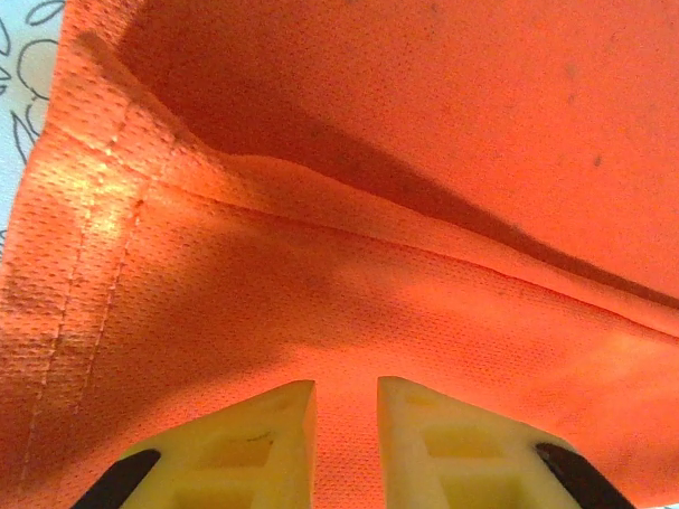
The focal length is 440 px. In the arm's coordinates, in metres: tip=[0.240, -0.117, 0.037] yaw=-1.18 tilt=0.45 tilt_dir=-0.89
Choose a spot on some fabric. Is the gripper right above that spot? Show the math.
Fabric: pixel (418, 156)
Spot straight below the gripper: (319, 360)
Offset right in the picture ≈ 0.030 m
Offset up in the picture ≈ 0.047 m
Picture right, in the arm's axes = (cos(yaw), sin(yaw)) = (cos(-1.18), sin(-1.18)) = (0.381, -0.925)
Picture up, in the arm's axes = (-sin(yaw), cos(yaw)) = (0.925, 0.381)
Move = offset right × picture right + offset up × picture up = 0.030 × (0.381, -0.925) + 0.047 × (0.925, 0.381) = (0.055, -0.010) m
Target = tip + move = (0.240, -0.117) + (0.055, -0.010) = (0.295, -0.127) m
Distance to move = √(0.055² + (-0.010)²) = 0.056 m
Lined up (within 0.02 m)? 0.056 ≥ 0.02, so no
